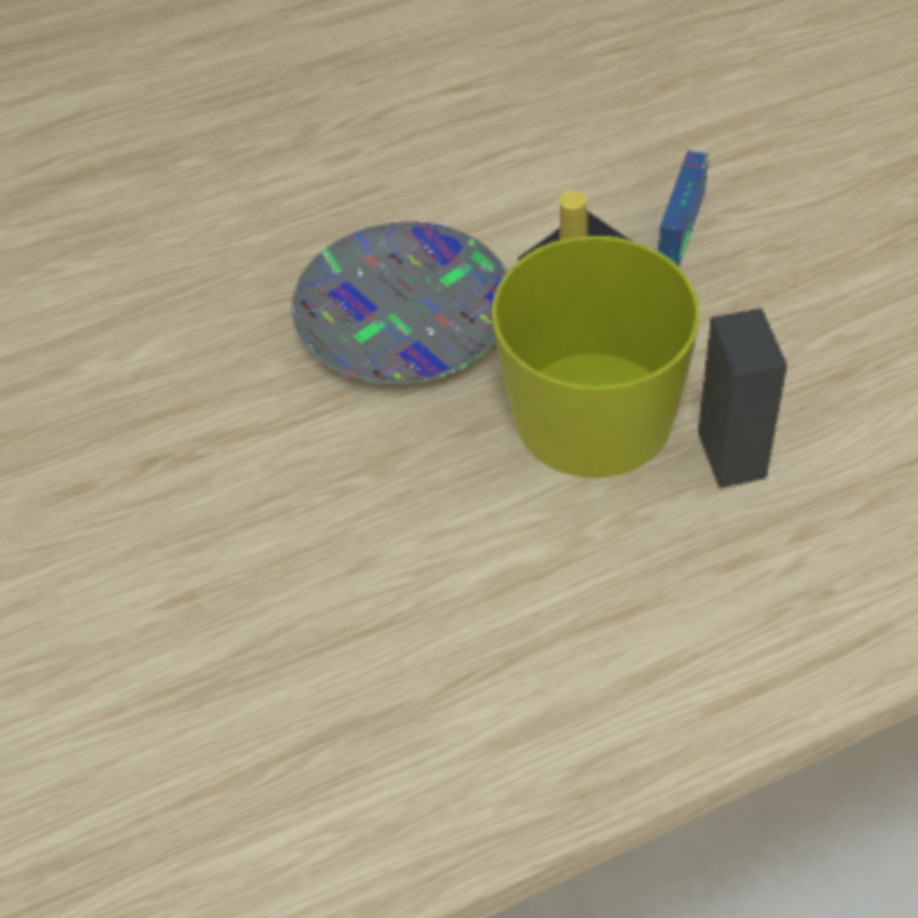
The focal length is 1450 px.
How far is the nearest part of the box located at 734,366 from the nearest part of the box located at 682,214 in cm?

13

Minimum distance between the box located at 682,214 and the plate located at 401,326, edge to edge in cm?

9

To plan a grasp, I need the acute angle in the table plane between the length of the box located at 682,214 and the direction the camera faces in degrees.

24

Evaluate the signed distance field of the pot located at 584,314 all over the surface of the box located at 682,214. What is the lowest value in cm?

8

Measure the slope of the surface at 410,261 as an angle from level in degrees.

2

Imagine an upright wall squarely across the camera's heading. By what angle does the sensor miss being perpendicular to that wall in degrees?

37

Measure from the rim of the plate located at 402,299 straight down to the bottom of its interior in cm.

1

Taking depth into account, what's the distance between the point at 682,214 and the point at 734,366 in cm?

19

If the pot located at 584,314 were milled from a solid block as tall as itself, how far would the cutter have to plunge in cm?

8

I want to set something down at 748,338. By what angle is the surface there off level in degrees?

0

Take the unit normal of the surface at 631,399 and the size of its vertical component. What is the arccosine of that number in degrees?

86

